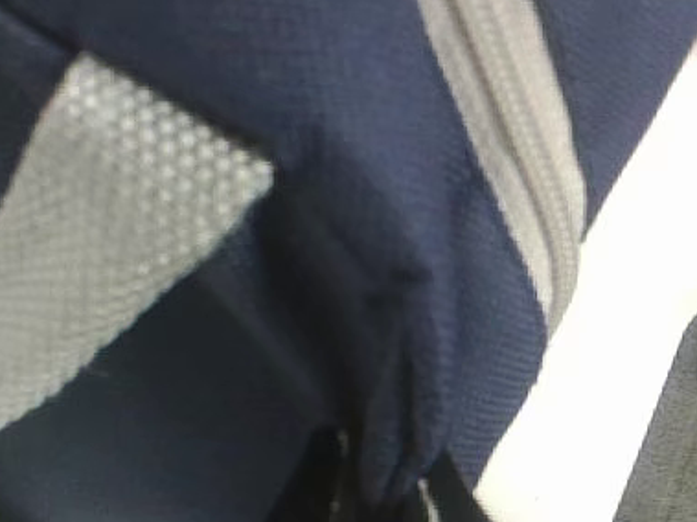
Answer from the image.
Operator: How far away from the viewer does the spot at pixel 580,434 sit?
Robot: 370 mm
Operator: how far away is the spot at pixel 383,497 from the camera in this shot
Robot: 98 mm
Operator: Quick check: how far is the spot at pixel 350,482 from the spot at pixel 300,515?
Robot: 9 mm
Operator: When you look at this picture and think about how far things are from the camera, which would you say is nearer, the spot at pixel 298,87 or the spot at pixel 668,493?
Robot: The spot at pixel 298,87
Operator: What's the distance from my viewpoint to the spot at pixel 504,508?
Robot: 343 mm
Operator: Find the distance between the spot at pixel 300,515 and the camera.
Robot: 93 mm
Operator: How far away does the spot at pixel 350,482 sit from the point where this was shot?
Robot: 100 mm
